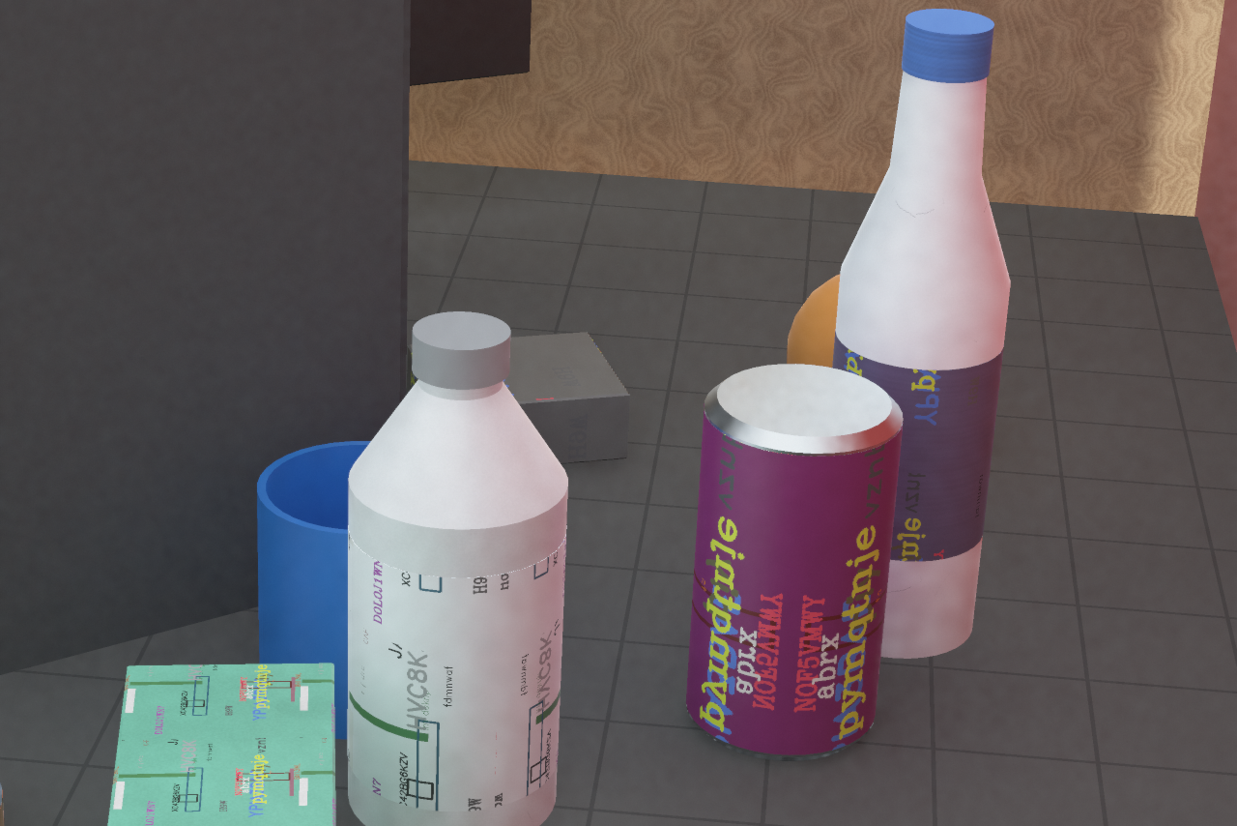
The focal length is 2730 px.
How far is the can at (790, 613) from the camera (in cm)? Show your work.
Physical span ≈ 13.4 cm
Edge pixels: (782, 760), (806, 365)
Span in pixels = sqrt((806 - 782)^2 + (760 - 365)^2) = 396 px
Distance = focal length * physical span / span in pixels = 2730 * 13.4 / 396 = 92.4 cm
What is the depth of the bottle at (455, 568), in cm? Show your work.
Physical span ≈ 6.7 cm
Edge pixels: (348, 568), (564, 568)
Span in pixels = 564 - 348 = 216 px
Distance = focal length * physical span / span in pixels = 2730 * 6.7 / 216 = 84.7 cm
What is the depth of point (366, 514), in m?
0.83
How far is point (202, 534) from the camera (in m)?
0.98
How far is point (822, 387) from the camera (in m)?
0.91
